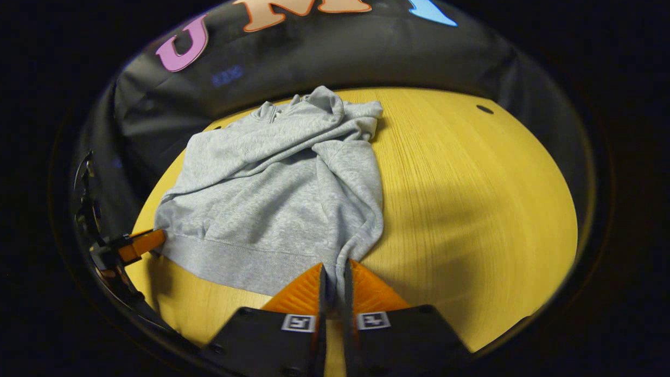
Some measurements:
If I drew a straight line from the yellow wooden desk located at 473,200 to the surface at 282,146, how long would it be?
9.6 in
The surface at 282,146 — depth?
8.3 in
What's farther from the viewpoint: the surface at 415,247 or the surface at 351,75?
the surface at 351,75
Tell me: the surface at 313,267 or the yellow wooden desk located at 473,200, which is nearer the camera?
the surface at 313,267
